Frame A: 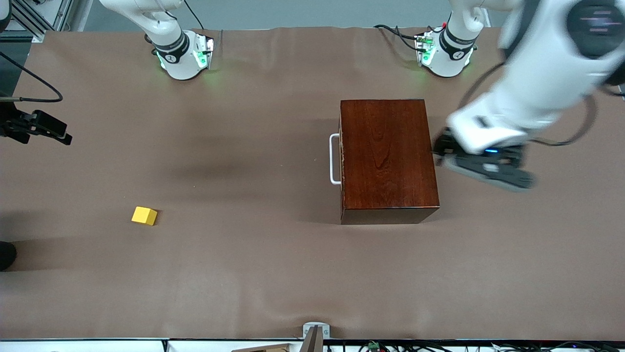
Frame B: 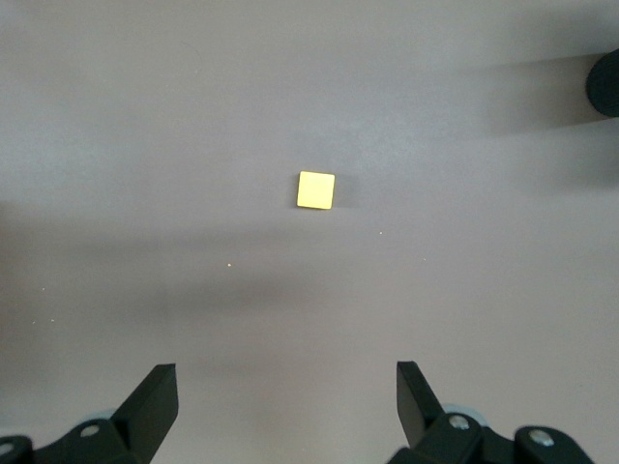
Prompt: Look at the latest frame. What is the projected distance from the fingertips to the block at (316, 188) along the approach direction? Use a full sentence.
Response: Along the tool axis, the block at (316, 188) sits beyond the tool tip by 39.0 cm.

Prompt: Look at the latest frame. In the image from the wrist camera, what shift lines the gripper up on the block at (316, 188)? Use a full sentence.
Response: The end effector points straight at the block at (316, 188) after shifting 2.1 cm to the right and 8.0 cm up.

